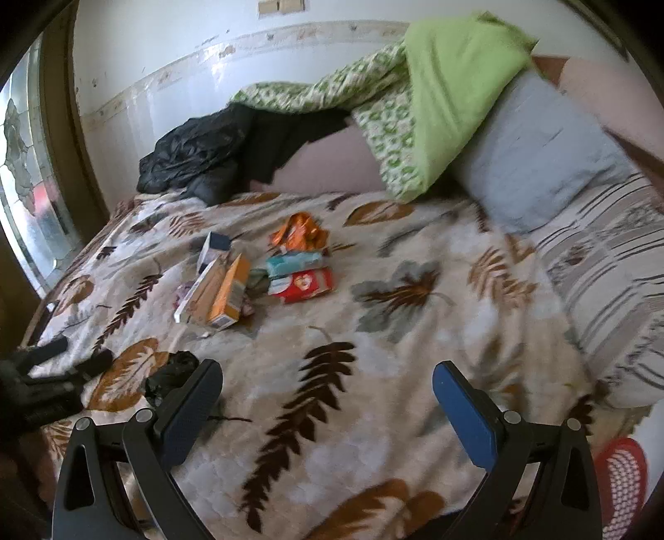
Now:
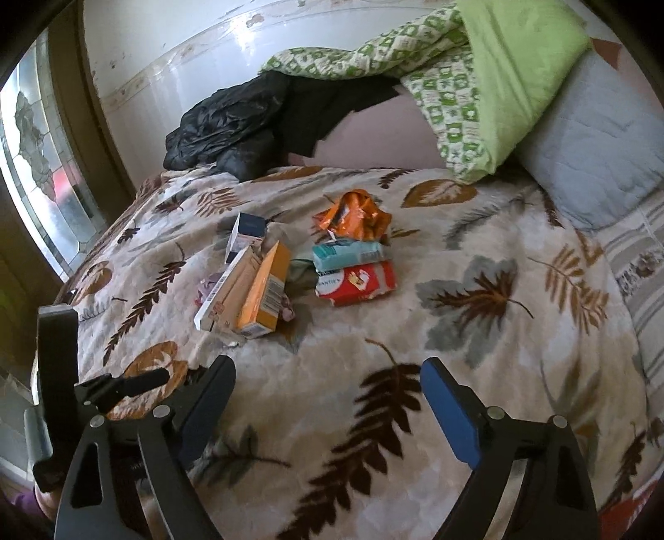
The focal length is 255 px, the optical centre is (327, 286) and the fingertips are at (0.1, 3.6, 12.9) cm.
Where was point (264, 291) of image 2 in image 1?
[229, 291]
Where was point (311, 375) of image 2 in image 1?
[266, 353]
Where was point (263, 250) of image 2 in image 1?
[228, 262]
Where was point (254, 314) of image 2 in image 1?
[221, 308]
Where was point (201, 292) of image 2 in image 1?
[179, 295]
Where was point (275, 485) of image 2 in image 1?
[240, 439]
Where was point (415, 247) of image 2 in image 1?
[353, 257]
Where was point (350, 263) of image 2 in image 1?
[295, 269]
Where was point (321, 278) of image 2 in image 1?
[272, 281]
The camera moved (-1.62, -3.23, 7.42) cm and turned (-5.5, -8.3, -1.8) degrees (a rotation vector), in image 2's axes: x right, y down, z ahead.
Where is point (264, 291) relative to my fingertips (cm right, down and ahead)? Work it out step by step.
In image 1: (229, 291)
Lens distortion: small
Corrected for the turn = (229, 291) rotated by (5.5, 8.3, 1.8) degrees = (269, 264)
Disparity in y = 264 − 291 = -27 px
Pixels from centre = 264 − 286 = -22 px
Depth = (focal length × move down − pixels from centre × move ahead) / disparity = (255 × (-3.23) − (-22) × 7.42) / (-27) = (-823.65 − (-163.24)) / (-27) = -660.41 / (-27) = 24.5 cm
Right of the camera = (x − centre x) × depth / focal length = (264 − 327) × 24.5 / 255 = -6.1 cm
Down from the camera = (y − centre y) × depth / focal length = (291 − 286) × 24.5 / 255 = 0.5 cm
Offset = (right, down, depth) − fingertips = (-6.1, 0.5, 24.5) − (0.1, 3.6, 12.9) = (-6.2, -3.1, 11.6) cm
Would closing now pinch that exact spot? no
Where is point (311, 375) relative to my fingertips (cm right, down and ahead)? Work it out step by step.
In image 1: (266, 353)
Lens distortion: small
Corrected for the turn = (266, 353) rotated by (5.5, 8.3, 1.8) degrees = (303, 325)
Disparity in y = 325 − 375 = -50 px
Pixels from centre = 325 − 286 = 39 px
Depth = (focal length × move down − pixels from centre × move ahead) / disparity = (255 × (-3.23) − 39 × 7.42) / (-50) = (-823.65 − 289.38) / (-50) = -1113.03 / (-50) = 22.3 cm
Right of the camera ≈ -1.4 cm
Down from the camera ≈ 8.1 cm
Offset = (right, down, depth) − fingertips = (-1.4, 8.1, 22.3) − (0.1, 3.6, 12.9) = (-1.5, 4.5, 9.4) cm
Would closing now pinch that exact spot? no
